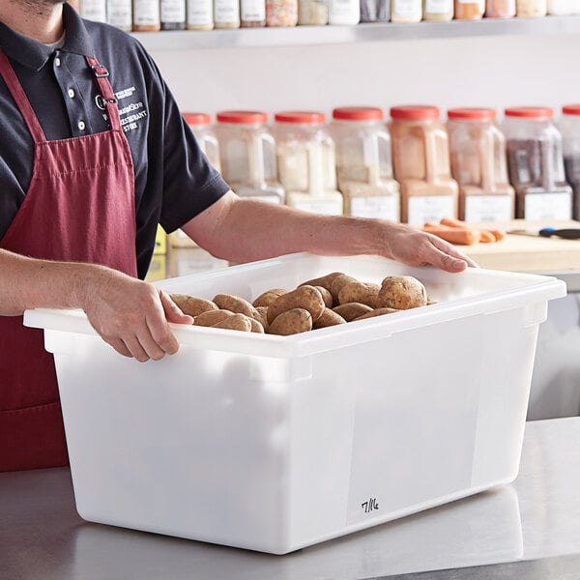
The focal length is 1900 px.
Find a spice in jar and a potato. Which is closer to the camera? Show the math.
Spice in jar: at (422, 164), depth ≈ 446.5 cm
Potato: at (298, 302), depth ≈ 261.0 cm
Comparison: 261.0 < 446.5
Closer to the camera: potato
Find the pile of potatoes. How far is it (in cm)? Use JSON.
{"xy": [305, 304], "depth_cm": 260.4}
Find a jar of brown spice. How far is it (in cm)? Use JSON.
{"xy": [479, 165], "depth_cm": 449.2}
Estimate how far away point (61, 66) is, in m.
3.006
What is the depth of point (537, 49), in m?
4.781
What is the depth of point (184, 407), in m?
2.494
